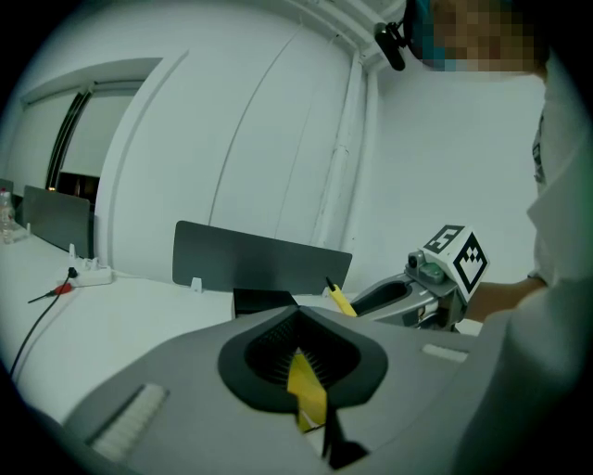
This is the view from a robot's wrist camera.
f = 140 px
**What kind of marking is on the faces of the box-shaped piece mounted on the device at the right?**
Black-and-white square marker patterns

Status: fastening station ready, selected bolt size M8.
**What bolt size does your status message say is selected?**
M8

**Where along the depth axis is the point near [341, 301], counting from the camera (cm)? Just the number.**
16

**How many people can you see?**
One

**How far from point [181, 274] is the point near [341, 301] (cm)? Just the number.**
53

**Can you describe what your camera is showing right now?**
A fisheye view of a white room with white desks and dark dividers, a grey gripper with a yellow and black item near its front, and a person at the right beside a second gripper-like device.

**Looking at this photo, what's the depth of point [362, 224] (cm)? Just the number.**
94

